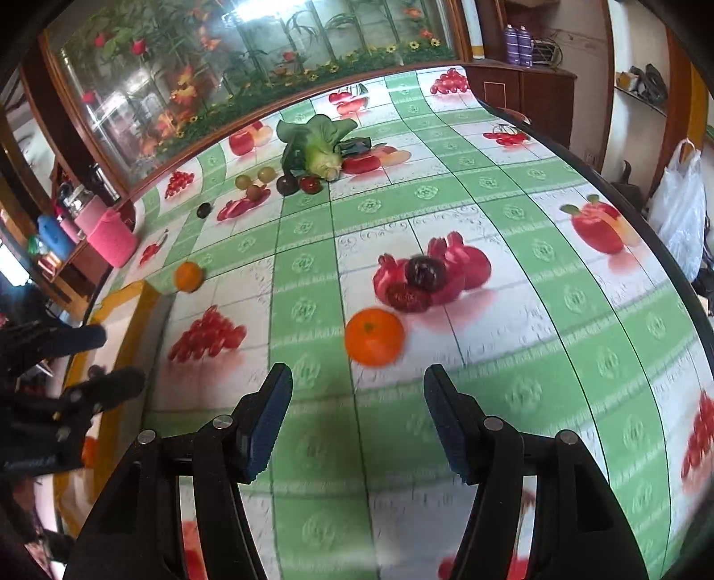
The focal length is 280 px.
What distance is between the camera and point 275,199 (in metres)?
0.32

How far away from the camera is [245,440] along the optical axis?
6.9 cm

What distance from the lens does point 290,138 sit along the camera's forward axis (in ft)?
0.97

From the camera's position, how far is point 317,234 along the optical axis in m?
0.25

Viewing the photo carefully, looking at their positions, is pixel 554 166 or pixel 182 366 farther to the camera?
pixel 554 166

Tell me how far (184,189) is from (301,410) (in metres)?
0.53

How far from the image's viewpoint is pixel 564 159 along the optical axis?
0.23 metres

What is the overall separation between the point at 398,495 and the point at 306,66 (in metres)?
1.33

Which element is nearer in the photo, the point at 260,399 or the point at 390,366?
the point at 260,399

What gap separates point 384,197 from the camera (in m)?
0.26

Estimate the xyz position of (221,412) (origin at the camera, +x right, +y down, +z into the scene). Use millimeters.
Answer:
(-96, 83, 169)

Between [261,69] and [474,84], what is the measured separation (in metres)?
0.95

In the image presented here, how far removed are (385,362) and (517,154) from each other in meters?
0.30

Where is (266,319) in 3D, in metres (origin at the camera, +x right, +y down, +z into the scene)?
(-0.069, 0.017, 0.207)

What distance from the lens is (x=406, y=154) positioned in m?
0.31

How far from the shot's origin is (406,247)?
21.4 cm

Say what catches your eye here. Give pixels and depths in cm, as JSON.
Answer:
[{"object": "orange", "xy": [374, 337], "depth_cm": 14.6}]

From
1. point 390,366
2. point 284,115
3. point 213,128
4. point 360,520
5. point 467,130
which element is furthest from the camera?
point 213,128
